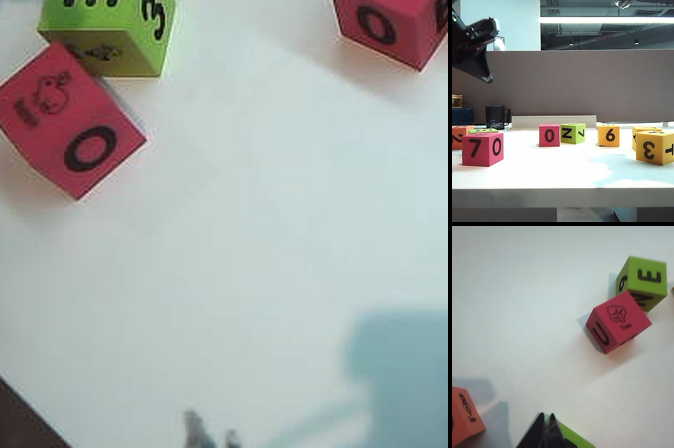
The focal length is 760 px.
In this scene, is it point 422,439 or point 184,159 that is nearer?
point 422,439

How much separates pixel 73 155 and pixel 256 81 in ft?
0.35

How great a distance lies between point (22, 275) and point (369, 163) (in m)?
0.19

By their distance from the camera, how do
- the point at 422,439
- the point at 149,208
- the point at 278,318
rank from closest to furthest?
the point at 422,439 < the point at 278,318 < the point at 149,208

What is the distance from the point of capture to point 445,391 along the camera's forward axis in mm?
343

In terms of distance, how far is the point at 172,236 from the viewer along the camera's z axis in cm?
40.4

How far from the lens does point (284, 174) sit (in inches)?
15.62

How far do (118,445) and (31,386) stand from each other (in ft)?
0.19

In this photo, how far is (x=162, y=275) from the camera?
39.9cm

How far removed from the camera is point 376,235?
37.3 cm

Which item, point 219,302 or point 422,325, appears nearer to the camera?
point 422,325

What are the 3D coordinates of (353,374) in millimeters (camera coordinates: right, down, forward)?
(60, 69, 356)

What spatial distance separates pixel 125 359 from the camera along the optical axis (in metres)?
0.39

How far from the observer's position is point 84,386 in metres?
0.39

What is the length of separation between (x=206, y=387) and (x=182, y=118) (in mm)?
146

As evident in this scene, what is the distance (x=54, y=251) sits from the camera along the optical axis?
42.1 cm

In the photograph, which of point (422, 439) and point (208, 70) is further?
point (208, 70)

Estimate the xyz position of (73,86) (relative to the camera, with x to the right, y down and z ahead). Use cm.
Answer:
(-7.5, -6.9, 38.9)

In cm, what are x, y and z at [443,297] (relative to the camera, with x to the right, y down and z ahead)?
(10.3, 3.4, 35.5)

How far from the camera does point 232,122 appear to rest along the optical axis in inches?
16.34

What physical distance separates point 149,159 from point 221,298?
91 mm

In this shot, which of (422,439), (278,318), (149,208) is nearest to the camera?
(422,439)

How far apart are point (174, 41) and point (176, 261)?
0.435 ft
